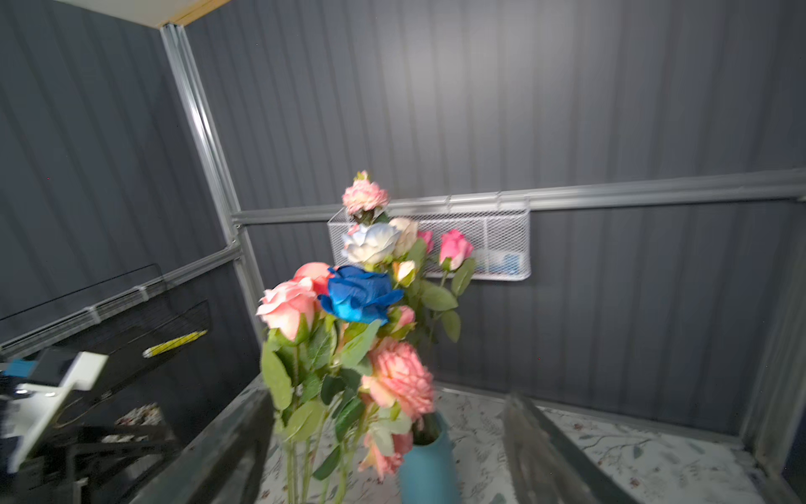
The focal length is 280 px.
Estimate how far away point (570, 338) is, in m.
0.597
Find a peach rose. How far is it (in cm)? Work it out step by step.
Position in the image: (289, 301)
Opposite edges: (270, 289), (313, 318)
Apparent size = sqrt((313 - 270)**2 + (318 - 289)**2) = 52 px
Real size ~ 5.2 cm
Distance = focal length * real size / apparent size = 280 * 5.2 / 52 = 28.0 cm
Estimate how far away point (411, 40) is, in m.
0.539
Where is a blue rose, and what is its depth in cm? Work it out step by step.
Position in the image: (362, 296)
Opposite edges: (328, 288), (393, 303)
Apparent size = sqrt((393 - 328)**2 + (303 - 288)**2) = 67 px
Real size ~ 5.8 cm
Distance = focal length * real size / apparent size = 280 * 5.8 / 67 = 24.2 cm
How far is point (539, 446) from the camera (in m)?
0.075
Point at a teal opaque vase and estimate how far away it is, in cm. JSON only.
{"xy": [426, 475], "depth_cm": 38.7}
